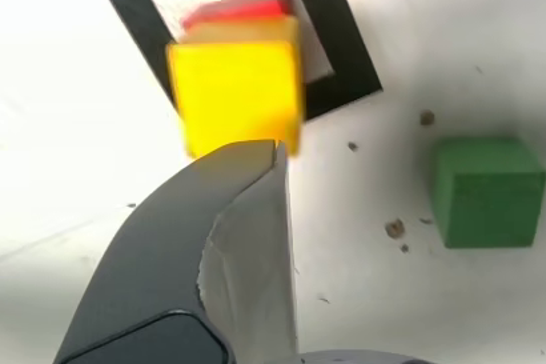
- To shift a zoomed-in viewing window from the yellow cube near (x=237, y=94) over to the green cube near (x=488, y=190), would the window move right or left?
= right
- To find the green cube near (x=488, y=190) in a copy of this photo flipped top-to-bottom, should you look on the right or left?
= right
- Suppose the image is a map with north at the top. Is the yellow cube near (x=237, y=94) north of the green cube near (x=488, y=190)?
= yes
